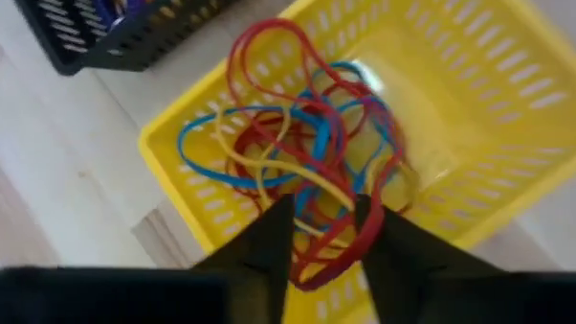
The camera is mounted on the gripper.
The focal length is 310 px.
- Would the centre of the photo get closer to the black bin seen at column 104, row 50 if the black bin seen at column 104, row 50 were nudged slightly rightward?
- Yes
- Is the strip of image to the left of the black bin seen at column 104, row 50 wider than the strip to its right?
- No
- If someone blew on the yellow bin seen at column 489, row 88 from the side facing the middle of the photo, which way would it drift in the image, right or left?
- Right
